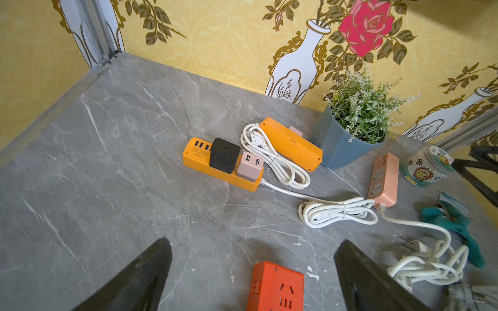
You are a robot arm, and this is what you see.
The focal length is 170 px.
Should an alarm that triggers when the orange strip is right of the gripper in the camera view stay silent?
yes
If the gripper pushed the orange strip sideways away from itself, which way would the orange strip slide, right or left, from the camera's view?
left
